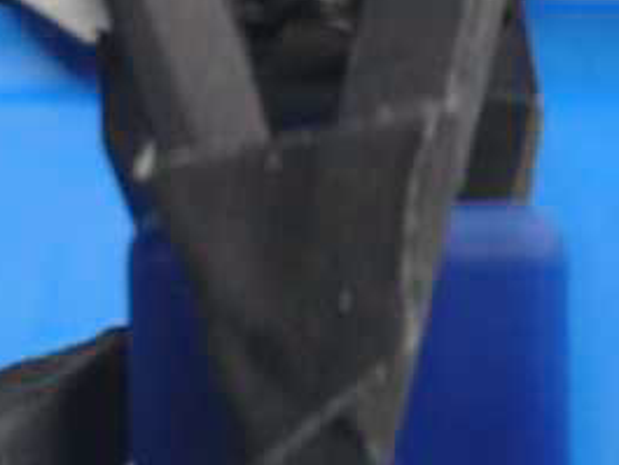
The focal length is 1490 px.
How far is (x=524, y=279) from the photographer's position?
0.131 metres

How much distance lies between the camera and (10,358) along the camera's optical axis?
1.691 feet

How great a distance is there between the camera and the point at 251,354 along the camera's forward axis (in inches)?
4.86

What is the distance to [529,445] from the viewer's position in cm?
13.0

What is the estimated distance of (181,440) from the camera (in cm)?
13.2

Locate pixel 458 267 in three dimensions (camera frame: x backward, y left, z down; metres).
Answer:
(-0.131, -0.013, 0.003)

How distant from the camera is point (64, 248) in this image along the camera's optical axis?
55.5 centimetres

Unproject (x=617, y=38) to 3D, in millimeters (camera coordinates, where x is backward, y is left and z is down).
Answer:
(-642, -133, -84)

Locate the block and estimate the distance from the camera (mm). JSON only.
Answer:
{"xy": [454, 461], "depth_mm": 131}

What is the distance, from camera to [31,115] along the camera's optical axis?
60.8 centimetres

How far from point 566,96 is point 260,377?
525 millimetres

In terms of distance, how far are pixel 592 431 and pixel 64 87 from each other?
26.1 centimetres

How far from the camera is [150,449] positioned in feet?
0.436
